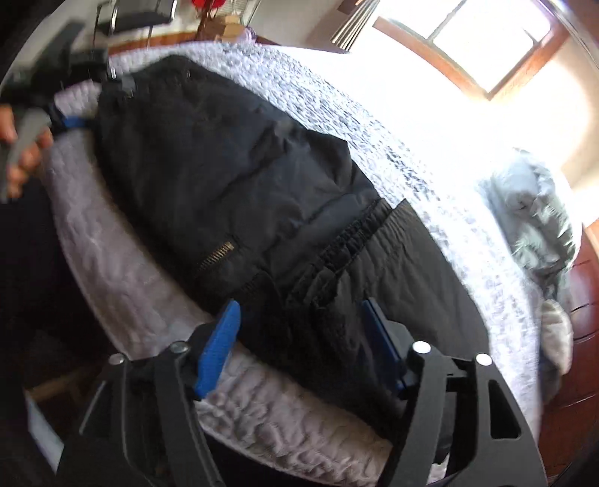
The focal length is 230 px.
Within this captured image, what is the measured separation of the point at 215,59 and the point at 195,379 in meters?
0.586

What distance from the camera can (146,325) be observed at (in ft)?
0.446

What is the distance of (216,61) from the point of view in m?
0.362

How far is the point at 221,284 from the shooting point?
0.155m

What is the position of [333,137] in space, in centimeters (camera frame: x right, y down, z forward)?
(4.0, -13.7, 26.3)

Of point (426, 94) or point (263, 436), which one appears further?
point (426, 94)

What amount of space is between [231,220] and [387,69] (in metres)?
2.130

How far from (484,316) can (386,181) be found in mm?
338

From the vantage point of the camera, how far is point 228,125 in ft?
0.663

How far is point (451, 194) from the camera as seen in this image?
578 mm

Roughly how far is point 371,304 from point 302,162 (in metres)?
0.175

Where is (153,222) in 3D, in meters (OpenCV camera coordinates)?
(-0.116, -0.018, 0.151)

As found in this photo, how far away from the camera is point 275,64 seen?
47.9 centimetres

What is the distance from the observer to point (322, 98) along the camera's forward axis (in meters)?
0.463

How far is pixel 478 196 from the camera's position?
0.779 metres

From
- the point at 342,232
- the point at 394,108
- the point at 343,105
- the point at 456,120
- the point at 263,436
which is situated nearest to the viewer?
the point at 263,436

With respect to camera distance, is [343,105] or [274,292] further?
[343,105]

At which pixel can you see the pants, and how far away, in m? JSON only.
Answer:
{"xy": [243, 195], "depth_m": 0.183}
